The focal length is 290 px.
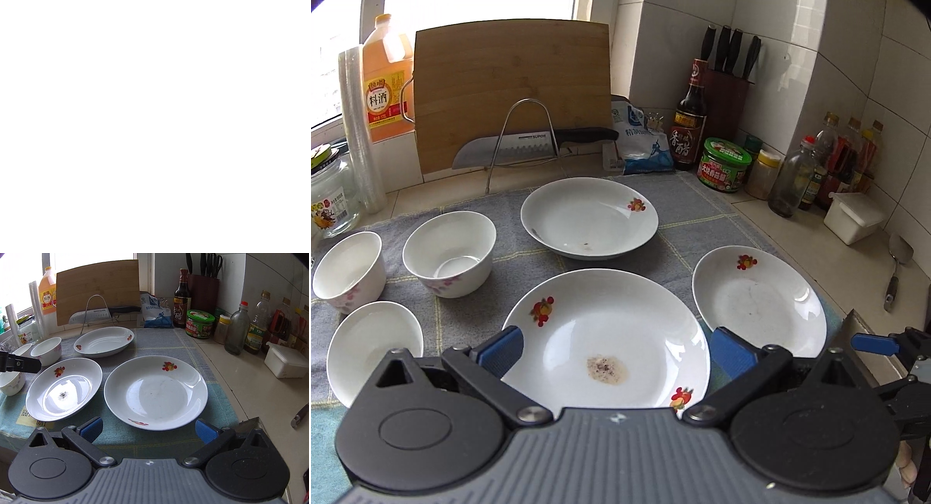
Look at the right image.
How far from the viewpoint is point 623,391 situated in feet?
0.757

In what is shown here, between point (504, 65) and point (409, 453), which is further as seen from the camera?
point (504, 65)

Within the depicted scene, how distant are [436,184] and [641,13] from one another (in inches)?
20.63

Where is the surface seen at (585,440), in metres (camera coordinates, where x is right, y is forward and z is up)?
(-0.007, 0.051, -0.037)

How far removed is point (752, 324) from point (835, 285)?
229 millimetres

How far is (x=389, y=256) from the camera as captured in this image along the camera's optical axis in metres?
0.301

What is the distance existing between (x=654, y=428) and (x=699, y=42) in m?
0.725

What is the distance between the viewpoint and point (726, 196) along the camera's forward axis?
0.536 m

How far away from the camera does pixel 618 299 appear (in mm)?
294

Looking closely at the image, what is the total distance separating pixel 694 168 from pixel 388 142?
632 mm

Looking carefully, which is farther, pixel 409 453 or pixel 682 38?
pixel 682 38

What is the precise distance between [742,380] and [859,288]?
1.682ft

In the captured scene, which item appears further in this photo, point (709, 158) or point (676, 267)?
point (709, 158)

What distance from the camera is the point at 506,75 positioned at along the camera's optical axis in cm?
37.7

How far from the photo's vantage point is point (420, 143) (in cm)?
34.7

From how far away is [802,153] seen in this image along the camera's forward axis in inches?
17.17

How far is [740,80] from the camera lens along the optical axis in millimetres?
486

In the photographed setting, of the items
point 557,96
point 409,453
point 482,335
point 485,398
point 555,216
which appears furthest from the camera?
point 557,96

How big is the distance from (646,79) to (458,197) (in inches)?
17.64

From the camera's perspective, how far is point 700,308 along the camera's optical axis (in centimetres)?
27.6

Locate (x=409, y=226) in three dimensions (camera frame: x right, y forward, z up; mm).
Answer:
(-312, 348, 51)

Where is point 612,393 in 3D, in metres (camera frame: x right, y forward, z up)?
(-0.005, 0.228, -0.114)

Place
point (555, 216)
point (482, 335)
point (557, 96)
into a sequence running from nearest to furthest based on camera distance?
point (482, 335), point (555, 216), point (557, 96)
